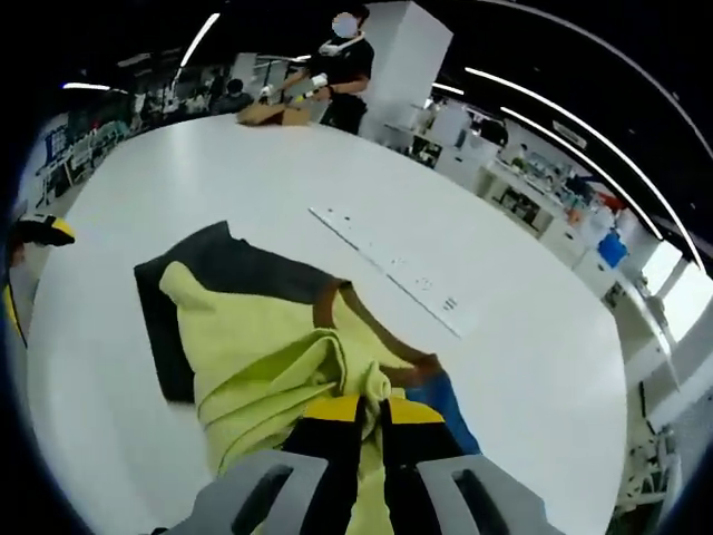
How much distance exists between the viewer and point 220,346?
14.6 cm

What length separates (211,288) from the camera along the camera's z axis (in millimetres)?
199

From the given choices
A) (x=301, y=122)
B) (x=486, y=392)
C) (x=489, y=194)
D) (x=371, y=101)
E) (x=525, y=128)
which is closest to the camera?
(x=486, y=392)

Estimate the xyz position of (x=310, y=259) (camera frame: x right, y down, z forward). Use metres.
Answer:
(-0.068, -0.033, 0.274)

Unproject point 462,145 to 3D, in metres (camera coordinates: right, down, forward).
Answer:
(0.877, -1.306, 1.776)

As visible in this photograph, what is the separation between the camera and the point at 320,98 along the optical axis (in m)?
0.964

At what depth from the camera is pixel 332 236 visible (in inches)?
12.46

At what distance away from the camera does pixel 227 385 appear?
0.122 metres

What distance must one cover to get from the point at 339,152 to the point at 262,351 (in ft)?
2.233

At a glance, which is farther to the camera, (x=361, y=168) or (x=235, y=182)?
(x=361, y=168)

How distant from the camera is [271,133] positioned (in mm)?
717

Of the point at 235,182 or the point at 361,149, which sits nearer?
the point at 235,182

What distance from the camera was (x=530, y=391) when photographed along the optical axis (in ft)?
0.702

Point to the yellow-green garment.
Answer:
(280, 369)

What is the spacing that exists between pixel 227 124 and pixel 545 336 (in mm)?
1401

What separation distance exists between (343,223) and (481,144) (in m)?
2.043

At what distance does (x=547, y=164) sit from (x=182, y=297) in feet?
21.789

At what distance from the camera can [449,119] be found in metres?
1.676
